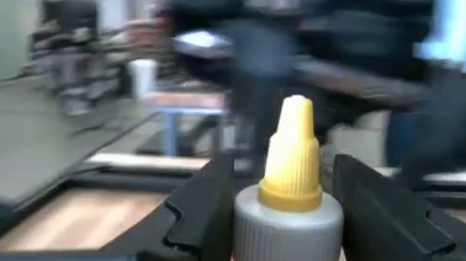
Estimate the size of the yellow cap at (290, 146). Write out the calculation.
True size ≈ 2.6 cm
Endpoints: (290, 96), (290, 211)
Size in the image = 211 − 96 = 115 px
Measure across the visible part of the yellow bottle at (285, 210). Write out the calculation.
True size ≈ 2.4 cm
Endpoints: (236, 210), (340, 210)
Size in the image = 340 − 236 = 104 px
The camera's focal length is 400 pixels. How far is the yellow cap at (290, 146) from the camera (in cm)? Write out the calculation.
Depth = focal length × true size ÷ size in the image = 400 × 2.6 ÷ 115 = 9.0 cm
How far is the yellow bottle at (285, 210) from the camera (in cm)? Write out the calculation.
Depth = focal length × true size ÷ size in the image = 400 × 2.4 ÷ 104 = 9.2 cm
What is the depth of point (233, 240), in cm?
9.2
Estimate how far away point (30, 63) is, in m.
4.818
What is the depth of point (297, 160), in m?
0.088
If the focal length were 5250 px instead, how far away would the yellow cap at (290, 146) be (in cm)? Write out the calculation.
Depth = focal length × true size ÷ size in the image = 5250 × 2.6 ÷ 115 = 118.7 cm
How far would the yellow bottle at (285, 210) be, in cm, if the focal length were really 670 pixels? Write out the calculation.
Depth = focal length × true size ÷ size in the image = 670 × 2.4 ÷ 104 = 15.5 cm
